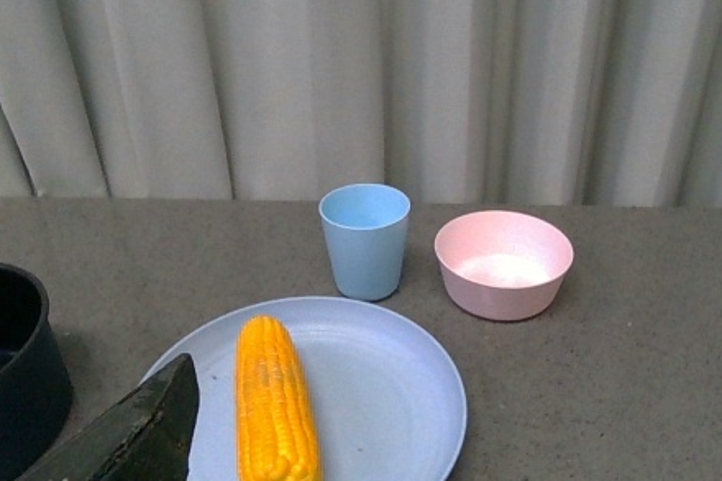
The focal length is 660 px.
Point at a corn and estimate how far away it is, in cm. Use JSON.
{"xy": [278, 450], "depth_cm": 37.3}
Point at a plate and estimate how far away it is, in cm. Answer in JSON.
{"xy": [384, 381], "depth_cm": 48.2}
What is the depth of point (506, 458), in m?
0.426
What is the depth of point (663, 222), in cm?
69.7
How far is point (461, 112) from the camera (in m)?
0.683
